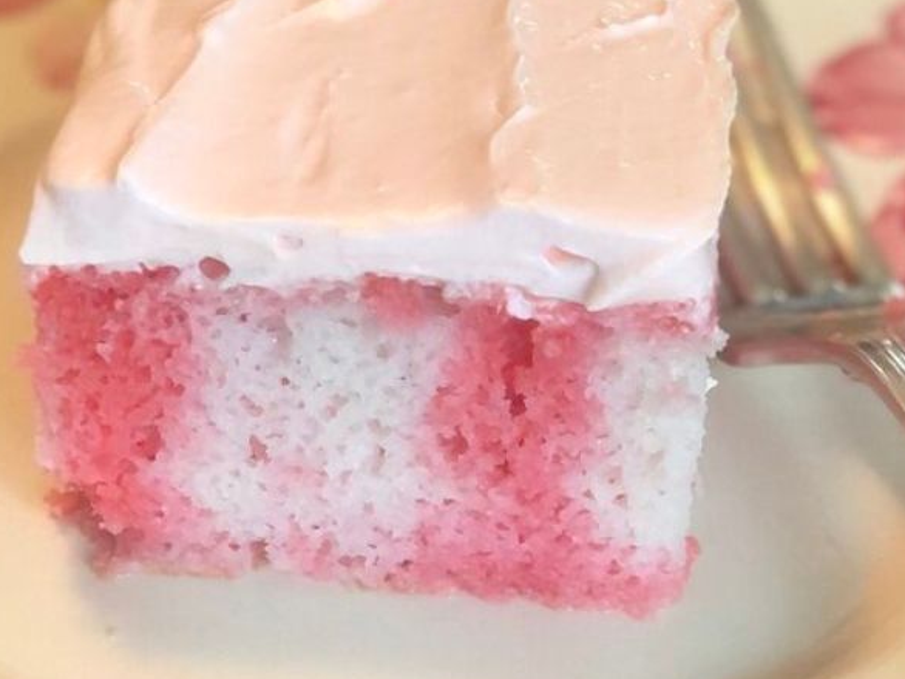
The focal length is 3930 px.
How far from the camera would you say the fork tines is?
Answer: The range from the camera to the fork tines is 45.9 cm.
distance from camera to the white frosting layer at [405, 79]?
Answer: Measured from the camera, the white frosting layer at [405, 79] is 41.2 cm away.
Distance of the pink frosted sheet cake at [394, 227] from the lens?
Answer: Seen from the camera, the pink frosted sheet cake at [394, 227] lies at a depth of 39.3 cm.
